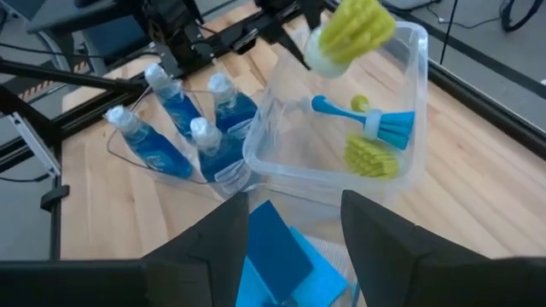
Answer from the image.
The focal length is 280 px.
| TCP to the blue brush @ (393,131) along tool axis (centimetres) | 16.6 |
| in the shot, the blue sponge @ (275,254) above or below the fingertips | below |
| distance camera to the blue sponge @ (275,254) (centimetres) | 32.8 |
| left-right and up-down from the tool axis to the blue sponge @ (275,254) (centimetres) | 0.4 to the left, then 16.9 down |
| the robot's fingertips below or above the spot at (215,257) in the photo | above |
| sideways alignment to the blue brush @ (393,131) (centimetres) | 11.0 to the right |
